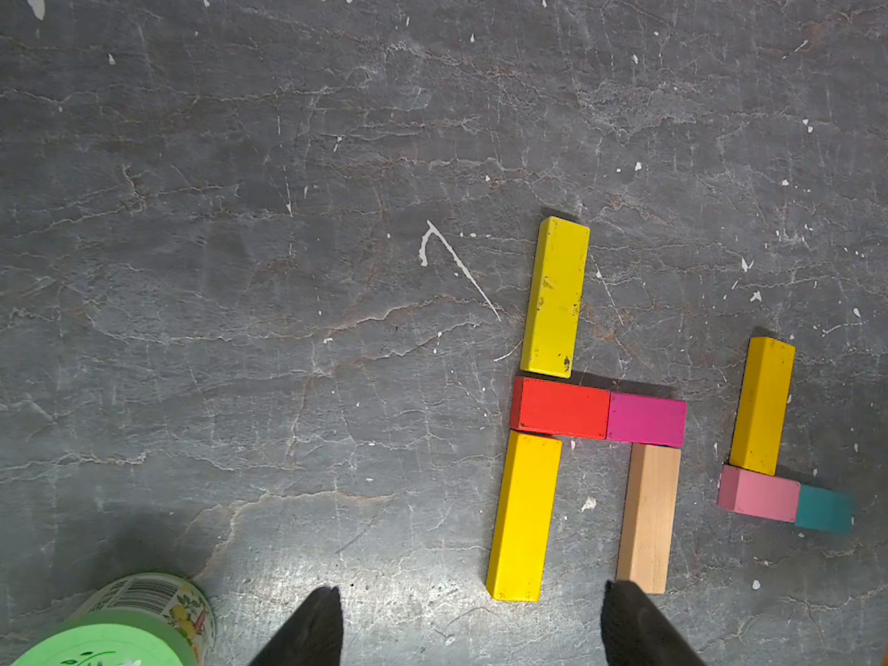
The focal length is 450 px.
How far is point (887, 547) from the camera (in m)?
0.377
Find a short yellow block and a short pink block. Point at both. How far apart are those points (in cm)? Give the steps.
Short yellow block: pixel (767, 374), depth ≈ 32.2 cm
Short pink block: pixel (754, 494), depth ≈ 31.5 cm
Difference in the image plane ≈ 8.0 cm
Depth difference = 32.2 - 31.5 = 0.7 cm
Total distance = √(difference in the image plane² + depth difference²) = √(8.0² + 0.7²) = 8.0 cm
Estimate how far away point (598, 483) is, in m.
0.295
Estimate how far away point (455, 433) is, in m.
0.265
